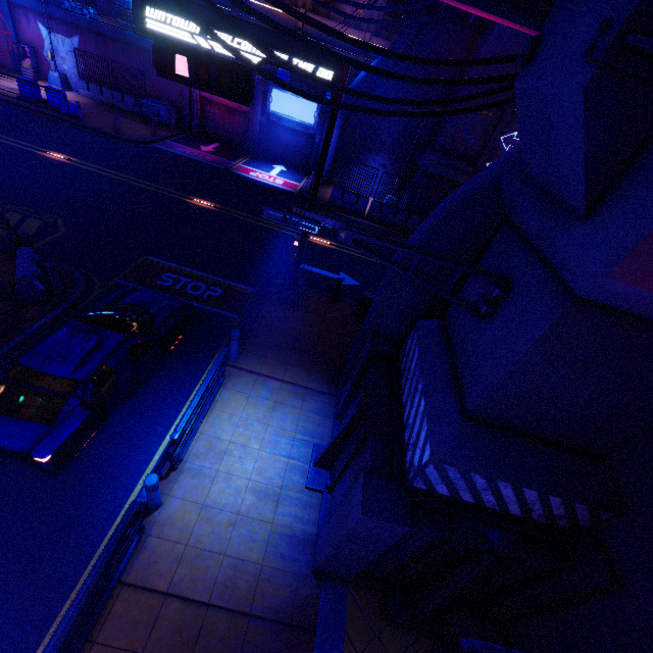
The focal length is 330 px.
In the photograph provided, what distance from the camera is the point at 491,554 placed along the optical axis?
460 cm

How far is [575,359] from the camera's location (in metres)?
3.46

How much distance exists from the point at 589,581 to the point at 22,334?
1231cm

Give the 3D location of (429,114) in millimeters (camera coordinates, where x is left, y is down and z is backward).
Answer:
(-1926, -3977, -6133)

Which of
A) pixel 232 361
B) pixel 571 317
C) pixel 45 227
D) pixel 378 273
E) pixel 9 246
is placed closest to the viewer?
pixel 571 317

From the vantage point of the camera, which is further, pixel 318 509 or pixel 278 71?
pixel 278 71

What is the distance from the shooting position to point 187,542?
233 inches

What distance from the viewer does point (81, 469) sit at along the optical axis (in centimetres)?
648

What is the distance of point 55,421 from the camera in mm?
5762

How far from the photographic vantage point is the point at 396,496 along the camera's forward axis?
15.3 ft

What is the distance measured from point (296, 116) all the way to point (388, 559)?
26.3m

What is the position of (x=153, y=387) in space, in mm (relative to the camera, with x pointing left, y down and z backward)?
(4370, 1534, -8250)

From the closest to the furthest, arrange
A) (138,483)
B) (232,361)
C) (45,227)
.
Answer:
(138,483) → (232,361) → (45,227)

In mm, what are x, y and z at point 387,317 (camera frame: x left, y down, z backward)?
(-1327, -190, -7137)

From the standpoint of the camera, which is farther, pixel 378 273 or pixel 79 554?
pixel 378 273

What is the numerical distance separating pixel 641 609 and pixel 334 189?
20.9 m

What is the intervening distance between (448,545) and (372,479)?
4.68 ft

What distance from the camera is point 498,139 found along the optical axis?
61.0 feet

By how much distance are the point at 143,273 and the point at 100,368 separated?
235 inches

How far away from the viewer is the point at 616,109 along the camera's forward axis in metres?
2.39

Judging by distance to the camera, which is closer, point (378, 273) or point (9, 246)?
point (9, 246)

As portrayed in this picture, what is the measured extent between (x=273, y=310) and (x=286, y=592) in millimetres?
7854

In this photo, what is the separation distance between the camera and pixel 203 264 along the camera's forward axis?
12.8 m
